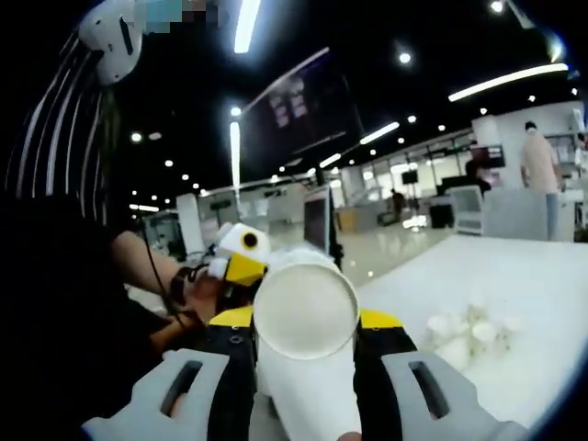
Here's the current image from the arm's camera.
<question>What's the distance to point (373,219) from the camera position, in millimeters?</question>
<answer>5084 mm or so.</answer>
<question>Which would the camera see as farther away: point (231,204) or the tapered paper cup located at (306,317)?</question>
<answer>I'd go with point (231,204).</answer>
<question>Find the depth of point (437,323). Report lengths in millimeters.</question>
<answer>Roughly 273 mm from the viewpoint.</answer>
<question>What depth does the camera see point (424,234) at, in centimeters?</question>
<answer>Close to 375.4 cm.</answer>
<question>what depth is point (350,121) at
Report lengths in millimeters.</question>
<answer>498 mm or so.</answer>
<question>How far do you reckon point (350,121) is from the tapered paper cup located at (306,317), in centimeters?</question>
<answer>About 55.1 cm, straight-line.</answer>
